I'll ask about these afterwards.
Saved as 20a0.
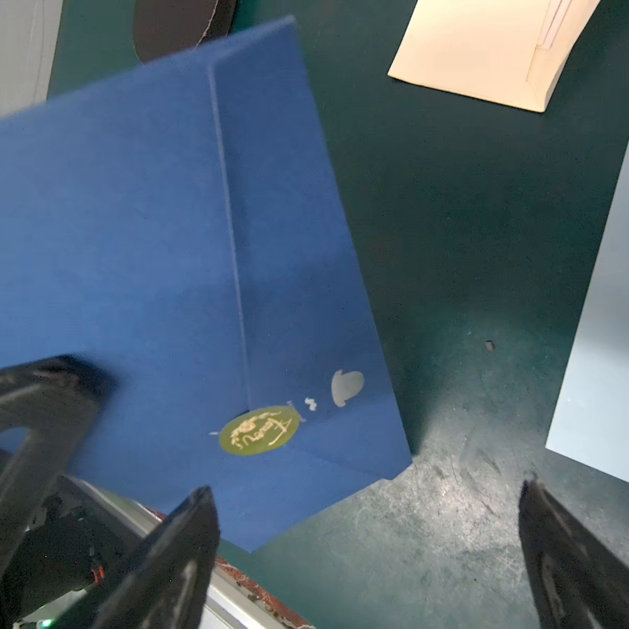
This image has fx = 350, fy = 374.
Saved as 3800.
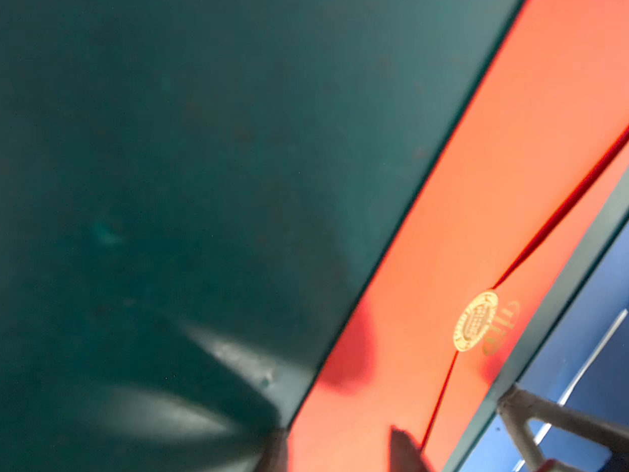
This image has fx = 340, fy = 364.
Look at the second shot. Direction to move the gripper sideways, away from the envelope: left.
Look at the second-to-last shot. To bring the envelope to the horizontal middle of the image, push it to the right.
